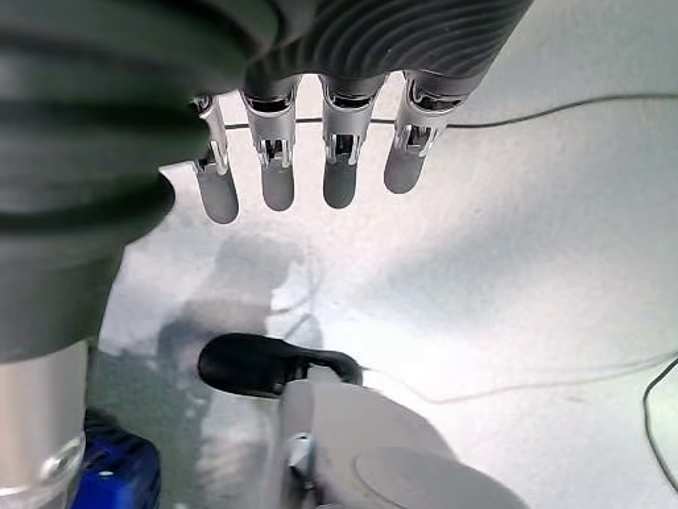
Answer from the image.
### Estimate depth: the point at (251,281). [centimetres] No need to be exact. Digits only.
51

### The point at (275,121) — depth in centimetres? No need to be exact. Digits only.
15

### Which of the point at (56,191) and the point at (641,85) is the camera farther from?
point at (641,85)

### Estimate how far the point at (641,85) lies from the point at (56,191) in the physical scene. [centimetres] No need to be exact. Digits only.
74

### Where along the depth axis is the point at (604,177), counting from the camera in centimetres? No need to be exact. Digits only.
58

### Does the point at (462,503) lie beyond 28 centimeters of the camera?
no

